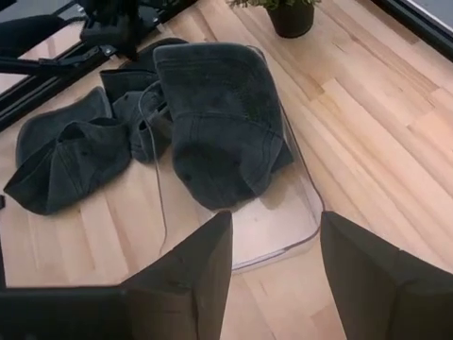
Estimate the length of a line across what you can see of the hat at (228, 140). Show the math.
Real span ≈ 19.9 cm
Opposite edges: (211, 44), (240, 201)
Apparent span = √((240 − 211)² + (201 − 44)²) = 160 px
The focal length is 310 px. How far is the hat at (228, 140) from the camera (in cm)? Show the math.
Depth = focal length × real span / apparent span = 310 × 19.9 / 160 = 38.6 cm
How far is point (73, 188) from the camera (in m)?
0.475
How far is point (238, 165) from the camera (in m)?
0.379
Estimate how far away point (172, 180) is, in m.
0.460
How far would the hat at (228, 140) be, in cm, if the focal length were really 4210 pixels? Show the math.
Depth = focal length × real span / apparent span = 4210 × 19.9 / 160 = 523.6 cm
